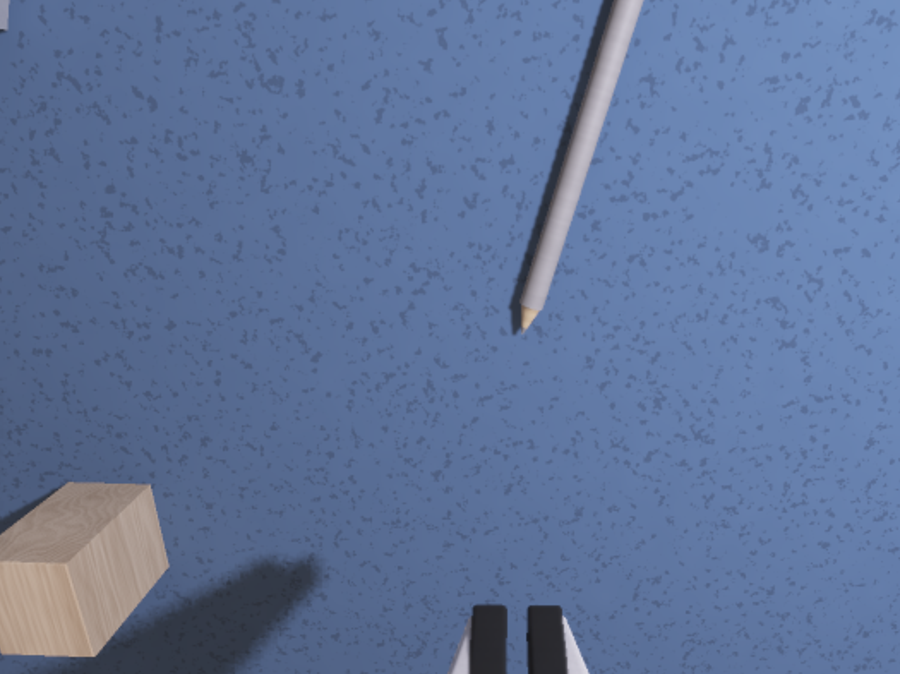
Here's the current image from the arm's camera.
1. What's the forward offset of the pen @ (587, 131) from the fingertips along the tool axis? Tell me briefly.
About 8.9 cm along the axis.
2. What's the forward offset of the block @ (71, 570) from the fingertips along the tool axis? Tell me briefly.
About 5.6 cm along the axis.
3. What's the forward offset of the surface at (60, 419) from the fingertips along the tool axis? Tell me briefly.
About 10.2 cm along the axis.
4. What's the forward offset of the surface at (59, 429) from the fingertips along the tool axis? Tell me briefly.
About 10.2 cm along the axis.
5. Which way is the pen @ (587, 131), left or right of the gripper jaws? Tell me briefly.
From what I can see, right.
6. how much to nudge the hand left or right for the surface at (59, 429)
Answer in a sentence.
It comes to 16.4 cm left.
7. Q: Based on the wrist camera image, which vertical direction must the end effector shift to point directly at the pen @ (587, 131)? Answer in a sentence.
I'd say up.
